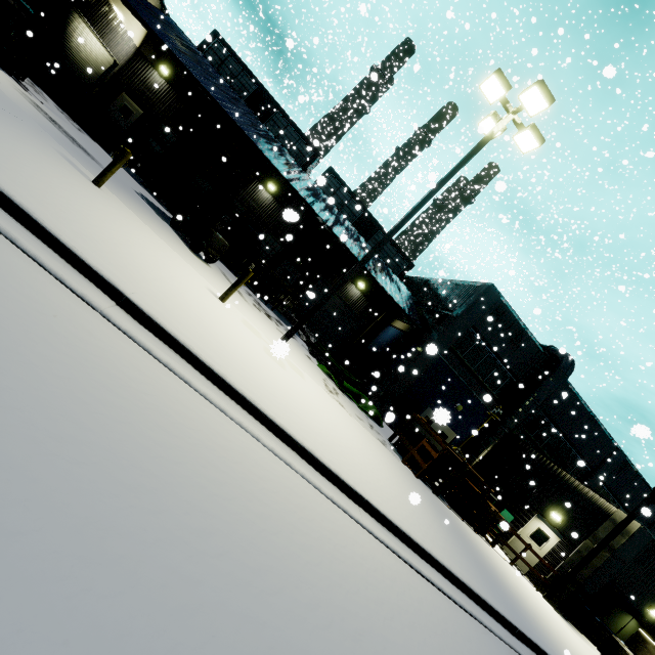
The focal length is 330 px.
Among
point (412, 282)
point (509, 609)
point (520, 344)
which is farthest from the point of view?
point (412, 282)

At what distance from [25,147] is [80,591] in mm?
7606

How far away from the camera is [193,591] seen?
225 cm

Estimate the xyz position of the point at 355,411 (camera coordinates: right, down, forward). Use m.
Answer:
(1.19, 3.57, 13.84)

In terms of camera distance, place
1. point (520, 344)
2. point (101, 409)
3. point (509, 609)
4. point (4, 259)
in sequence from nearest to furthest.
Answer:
point (101, 409)
point (4, 259)
point (509, 609)
point (520, 344)

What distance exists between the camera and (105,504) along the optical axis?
2.24 meters

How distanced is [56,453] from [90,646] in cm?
117

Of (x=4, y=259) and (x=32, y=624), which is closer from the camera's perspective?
(x=32, y=624)

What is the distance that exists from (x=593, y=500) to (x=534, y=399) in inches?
232

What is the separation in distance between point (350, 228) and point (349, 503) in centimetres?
2025

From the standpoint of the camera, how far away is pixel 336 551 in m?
4.12

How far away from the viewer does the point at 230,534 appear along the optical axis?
292cm

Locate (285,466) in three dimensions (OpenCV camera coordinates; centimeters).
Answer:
(-63, 204, 483)

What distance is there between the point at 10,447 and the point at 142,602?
1246mm

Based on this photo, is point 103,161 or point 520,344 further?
point 520,344

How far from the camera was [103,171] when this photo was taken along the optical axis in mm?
7992

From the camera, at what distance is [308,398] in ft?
26.9

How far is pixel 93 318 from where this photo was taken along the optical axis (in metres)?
3.92

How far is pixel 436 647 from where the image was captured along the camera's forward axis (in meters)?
4.23

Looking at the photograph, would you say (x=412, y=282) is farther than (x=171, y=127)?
Yes

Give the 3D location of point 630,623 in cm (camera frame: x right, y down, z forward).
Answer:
(1372, 1340, 1481)

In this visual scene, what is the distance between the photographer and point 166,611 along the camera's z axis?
2010 mm

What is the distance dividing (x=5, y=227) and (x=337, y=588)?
5.51 meters
